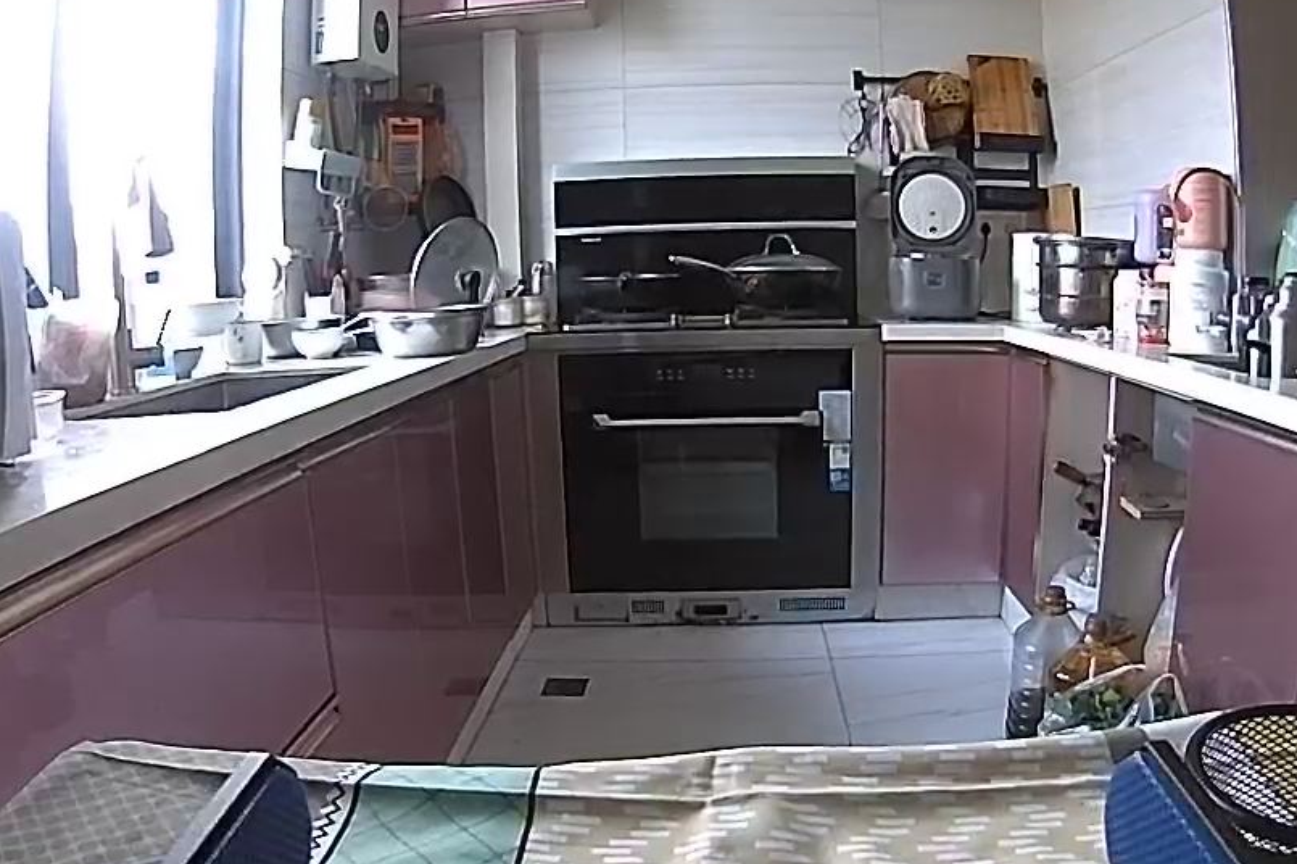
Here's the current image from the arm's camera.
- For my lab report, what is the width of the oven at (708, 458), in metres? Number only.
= 0.822
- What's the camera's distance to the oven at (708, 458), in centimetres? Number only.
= 257.4
